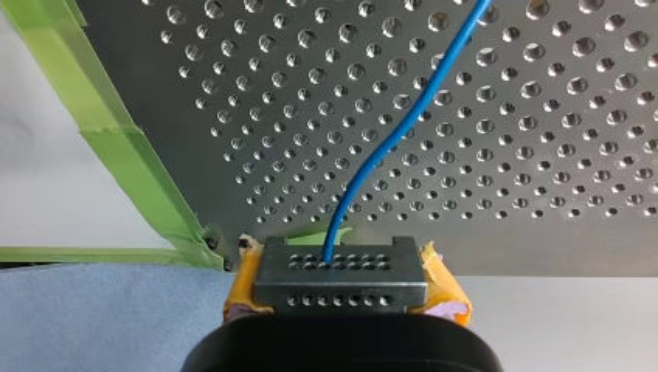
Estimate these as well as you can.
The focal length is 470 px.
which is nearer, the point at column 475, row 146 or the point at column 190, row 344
the point at column 475, row 146
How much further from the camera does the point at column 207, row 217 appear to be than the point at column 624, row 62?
13.5 cm
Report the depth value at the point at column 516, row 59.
21.3 cm
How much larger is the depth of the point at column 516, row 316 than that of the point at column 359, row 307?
30.4 cm
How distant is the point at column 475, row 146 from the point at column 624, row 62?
7.6 cm
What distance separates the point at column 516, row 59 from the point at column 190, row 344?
43.8 cm
